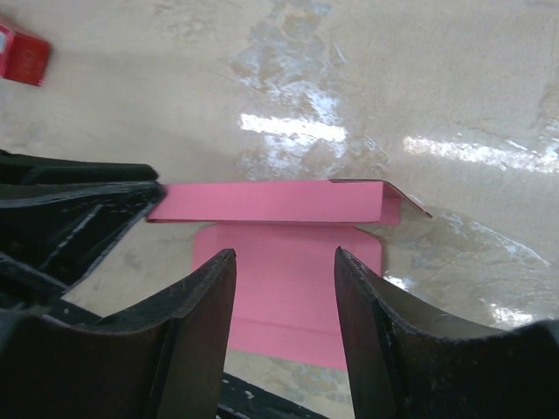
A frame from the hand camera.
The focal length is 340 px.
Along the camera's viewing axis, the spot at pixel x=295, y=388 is 0.28 m out.
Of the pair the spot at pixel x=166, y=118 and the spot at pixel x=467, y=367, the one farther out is the spot at pixel x=166, y=118.
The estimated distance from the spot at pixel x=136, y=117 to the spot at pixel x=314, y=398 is 0.30 m.
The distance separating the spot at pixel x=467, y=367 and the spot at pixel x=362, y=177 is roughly 0.21 m.
